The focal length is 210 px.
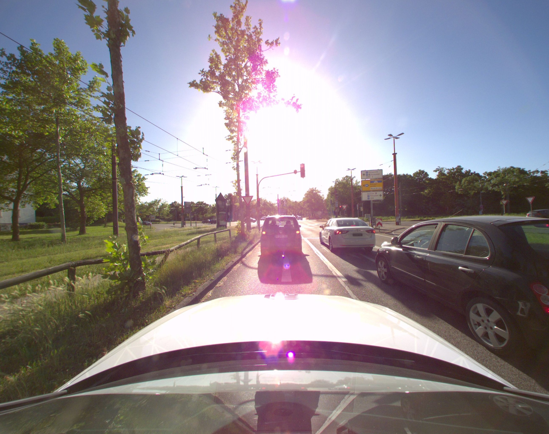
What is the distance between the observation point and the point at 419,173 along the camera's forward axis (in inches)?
2584

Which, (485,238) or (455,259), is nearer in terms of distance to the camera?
(485,238)

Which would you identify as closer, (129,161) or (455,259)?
(455,259)

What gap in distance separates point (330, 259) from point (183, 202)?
53.7 meters

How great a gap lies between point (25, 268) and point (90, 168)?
22.6m

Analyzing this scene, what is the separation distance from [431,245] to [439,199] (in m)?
74.1

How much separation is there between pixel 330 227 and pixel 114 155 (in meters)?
7.84

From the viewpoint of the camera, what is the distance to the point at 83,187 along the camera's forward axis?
28.4m

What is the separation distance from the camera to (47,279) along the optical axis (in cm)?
509

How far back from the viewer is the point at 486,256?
8.08 ft

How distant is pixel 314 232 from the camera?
19395 mm

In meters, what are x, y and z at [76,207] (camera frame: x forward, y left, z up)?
(30.47, 29.90, 1.21)

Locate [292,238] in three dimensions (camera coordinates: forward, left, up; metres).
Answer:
(8.14, -0.56, -0.88)

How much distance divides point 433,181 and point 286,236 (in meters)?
72.7

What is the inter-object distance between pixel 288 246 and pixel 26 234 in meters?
39.6

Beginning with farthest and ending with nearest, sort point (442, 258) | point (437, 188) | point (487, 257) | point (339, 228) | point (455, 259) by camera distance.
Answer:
1. point (437, 188)
2. point (339, 228)
3. point (442, 258)
4. point (455, 259)
5. point (487, 257)

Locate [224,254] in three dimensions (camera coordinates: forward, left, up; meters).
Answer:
(7.58, 2.00, -1.40)

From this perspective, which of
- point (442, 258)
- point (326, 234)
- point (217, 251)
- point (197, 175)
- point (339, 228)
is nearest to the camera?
point (442, 258)

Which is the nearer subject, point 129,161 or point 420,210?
point 129,161

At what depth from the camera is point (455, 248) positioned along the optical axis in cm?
318

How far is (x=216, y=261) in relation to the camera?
614cm

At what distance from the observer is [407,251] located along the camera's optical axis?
12.6 ft

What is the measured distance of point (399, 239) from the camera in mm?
4263
